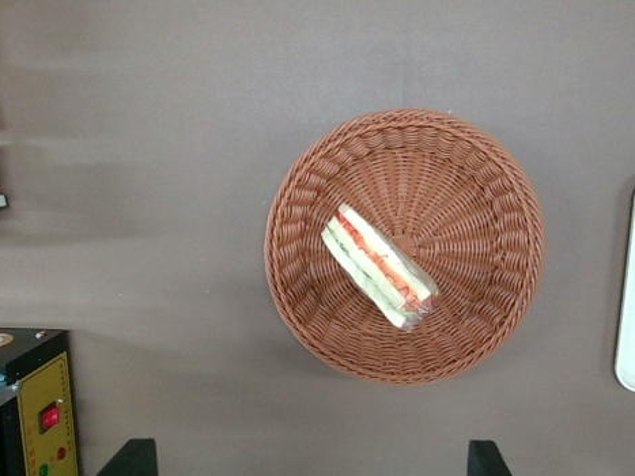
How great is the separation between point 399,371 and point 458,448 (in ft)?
0.493

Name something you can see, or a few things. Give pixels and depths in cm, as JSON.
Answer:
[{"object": "sandwich", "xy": [380, 269], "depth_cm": 51.2}, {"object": "round reddish-brown wicker basket", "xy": [475, 203], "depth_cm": 57.6}]

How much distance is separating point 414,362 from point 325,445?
6.53 inches

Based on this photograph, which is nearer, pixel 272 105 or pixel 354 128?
pixel 354 128

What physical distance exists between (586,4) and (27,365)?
2.304 feet

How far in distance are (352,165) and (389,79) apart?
100 mm

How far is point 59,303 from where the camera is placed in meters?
0.648

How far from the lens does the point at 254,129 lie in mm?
602

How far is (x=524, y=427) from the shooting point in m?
0.622

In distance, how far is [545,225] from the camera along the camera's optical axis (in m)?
0.588

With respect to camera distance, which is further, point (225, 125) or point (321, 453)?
point (321, 453)

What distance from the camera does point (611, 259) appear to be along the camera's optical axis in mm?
587

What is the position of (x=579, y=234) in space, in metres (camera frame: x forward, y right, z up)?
(0.586, 0.301, 0.004)

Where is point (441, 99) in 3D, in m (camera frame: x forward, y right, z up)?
(0.580, 0.136, 0.150)

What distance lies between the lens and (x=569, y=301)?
59.7cm

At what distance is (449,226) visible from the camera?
0.581 metres

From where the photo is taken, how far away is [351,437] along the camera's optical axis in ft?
2.105
